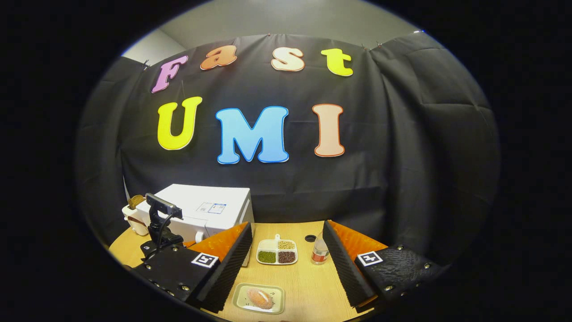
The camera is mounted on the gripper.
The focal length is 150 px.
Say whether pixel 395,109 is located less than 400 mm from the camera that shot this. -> No.
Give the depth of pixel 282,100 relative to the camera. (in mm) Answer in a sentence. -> In this image, the depth of pixel 282,100 is roughly 621 mm.
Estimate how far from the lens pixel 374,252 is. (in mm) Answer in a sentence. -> In camera coordinates, pixel 374,252 has a depth of 65 mm.
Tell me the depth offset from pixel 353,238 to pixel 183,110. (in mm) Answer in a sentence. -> Taking pixel 353,238 as the reference, pixel 183,110 is farther away by 451 mm.
